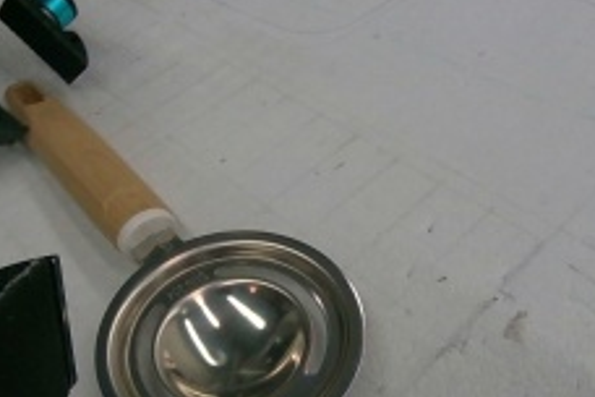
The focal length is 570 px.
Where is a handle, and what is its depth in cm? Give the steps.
Position in the image: (108, 189)
Edges: (65, 188), (109, 147)
Size in the image = √((109 - 65)² + (188 - 147)²) = 60 px
Actual size ≈ 2.1 cm
Distance = focal length · actual size / size in the image = 570 · 2.1 / 60 = 19.9 cm
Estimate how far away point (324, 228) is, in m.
0.190
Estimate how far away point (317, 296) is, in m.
0.164
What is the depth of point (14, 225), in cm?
20.9
